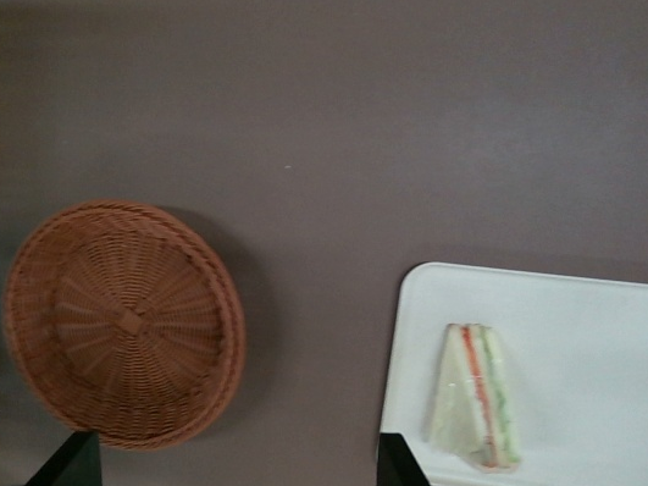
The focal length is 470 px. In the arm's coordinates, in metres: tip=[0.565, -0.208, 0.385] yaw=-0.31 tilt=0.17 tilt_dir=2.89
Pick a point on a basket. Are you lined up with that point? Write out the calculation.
Basket: at (123, 322)
Going straight down, the gripper lands at: (323, 274)
Error right in the picture ≈ -0.239 m
Error up in the picture ≈ -0.060 m
Picture right, in the arm's axes = (cos(yaw), sin(yaw)) = (cos(-0.31), sin(-0.31)) = (0.952, -0.305)
Picture up, in the arm's axes = (-sin(yaw), cos(yaw)) = (0.305, 0.952)
Move = error right × picture right + error up × picture up = -0.239 × (0.952, -0.305) + (-0.060) × (0.305, 0.952) = (-0.246, 0.016) m
New position = tip + move = (0.565, -0.208) + (-0.246, 0.016) = (0.319, -0.192) m
Length of the move = √((-0.246)² + 0.016²) = 0.247 m
Lined up (within 0.02 m)? 0.247 ≥ 0.02, so no
